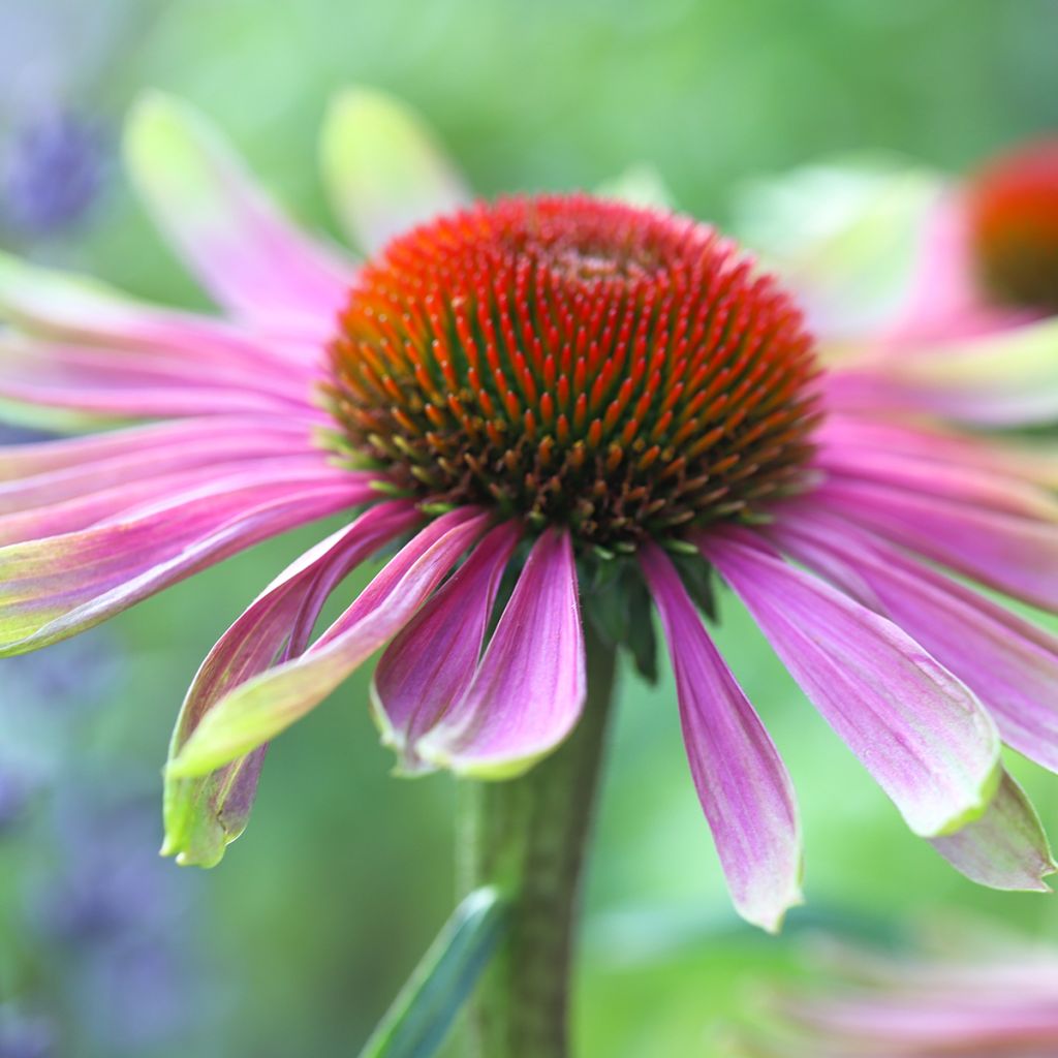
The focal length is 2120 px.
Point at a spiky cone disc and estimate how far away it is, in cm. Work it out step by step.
Location: (578, 369)
Edge pixels: (341, 336), (814, 403)
Span in the image = √((814 − 341)² + (403 − 336)²) = 478 px
Physical span ≈ 3.4 cm
Distance = focal length × physical span ÷ span in the image = 2120 × 3.4 ÷ 478 = 15.1 cm
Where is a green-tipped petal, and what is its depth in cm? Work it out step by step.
Location: (383, 166)
Edge pixels: (343, 92), (414, 223)
Span in the image = √((414 − 343)² + (223 − 92)²) = 149 px
Physical span ≈ 1.4 cm
Distance = focal length × physical span ÷ span in the image = 2120 × 1.4 ÷ 149 = 19.9 cm
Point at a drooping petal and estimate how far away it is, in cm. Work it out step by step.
Location: (729, 759)
Edge pixels: (653, 543), (780, 925)
Span in the image = √((780 − 653)² + (925 − 543)²) = 403 px
Physical span ≈ 2.4 cm
Distance = focal length × physical span ÷ span in the image = 2120 × 2.4 ÷ 403 = 12.6 cm
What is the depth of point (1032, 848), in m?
0.12
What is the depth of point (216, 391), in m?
0.17
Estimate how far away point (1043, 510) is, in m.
0.16
